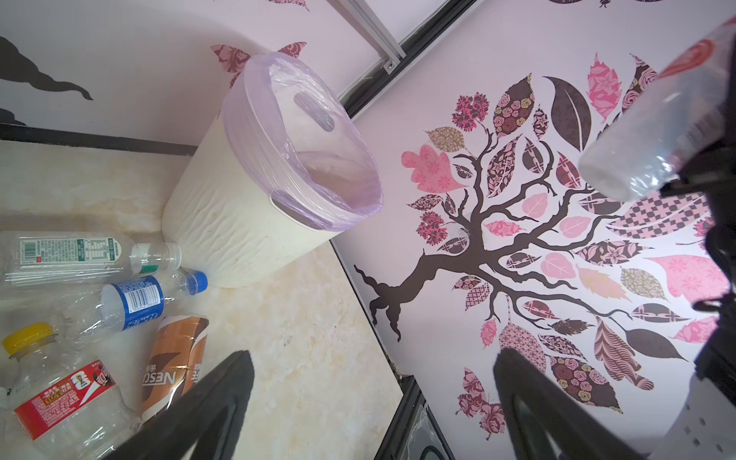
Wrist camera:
Please indicate whether the robot's gripper is to the left or right of the white-green label in the image.
right
Picture the gripper moving 0.3 meters forward the way it points: would its fingertips end up short of the bottle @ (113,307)? (yes/no)
no
Does the bottle have to move left or right to be centred horizontally in the picture?
right
